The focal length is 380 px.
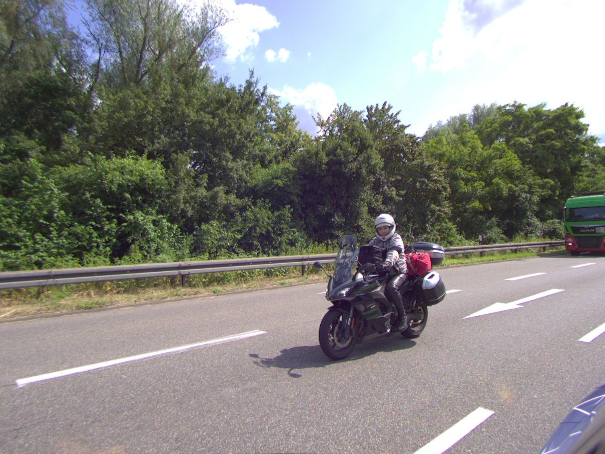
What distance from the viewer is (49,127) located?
1794cm

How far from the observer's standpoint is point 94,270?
777 cm

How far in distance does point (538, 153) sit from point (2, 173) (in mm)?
44601

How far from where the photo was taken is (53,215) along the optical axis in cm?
1049

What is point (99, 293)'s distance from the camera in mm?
8497

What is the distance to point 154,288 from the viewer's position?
8.75 m

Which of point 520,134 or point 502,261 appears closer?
point 502,261

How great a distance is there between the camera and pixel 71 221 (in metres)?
11.0

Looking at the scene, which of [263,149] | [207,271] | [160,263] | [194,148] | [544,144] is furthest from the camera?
[544,144]

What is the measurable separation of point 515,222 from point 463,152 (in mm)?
7300

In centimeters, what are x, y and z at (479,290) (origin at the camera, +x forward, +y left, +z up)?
(930, -426, -148)

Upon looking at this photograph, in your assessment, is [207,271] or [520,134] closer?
[207,271]

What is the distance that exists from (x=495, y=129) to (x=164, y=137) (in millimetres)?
34064

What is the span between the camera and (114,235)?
11628 mm

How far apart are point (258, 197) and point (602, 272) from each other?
13076 mm

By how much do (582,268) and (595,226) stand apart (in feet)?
34.6

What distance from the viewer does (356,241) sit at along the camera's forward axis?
464 centimetres

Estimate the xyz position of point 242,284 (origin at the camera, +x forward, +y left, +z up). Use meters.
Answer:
(10.08, 1.62, -1.49)

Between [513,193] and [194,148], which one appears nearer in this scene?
[194,148]

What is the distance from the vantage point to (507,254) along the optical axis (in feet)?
68.3

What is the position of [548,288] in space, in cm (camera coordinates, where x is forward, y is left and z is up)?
(965, -608, -147)

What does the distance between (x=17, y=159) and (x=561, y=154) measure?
4152 centimetres

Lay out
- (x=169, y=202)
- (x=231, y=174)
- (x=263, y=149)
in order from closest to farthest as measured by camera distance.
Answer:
1. (x=169, y=202)
2. (x=231, y=174)
3. (x=263, y=149)
